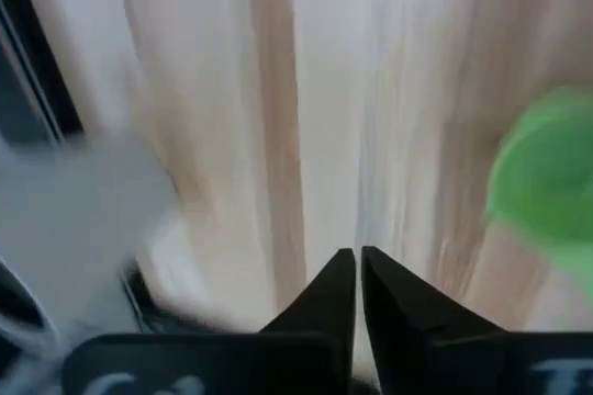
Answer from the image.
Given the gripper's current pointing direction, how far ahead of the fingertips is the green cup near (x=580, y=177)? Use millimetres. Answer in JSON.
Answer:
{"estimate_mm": 86}
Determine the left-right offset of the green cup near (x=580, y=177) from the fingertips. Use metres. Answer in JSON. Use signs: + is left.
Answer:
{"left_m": -0.129}
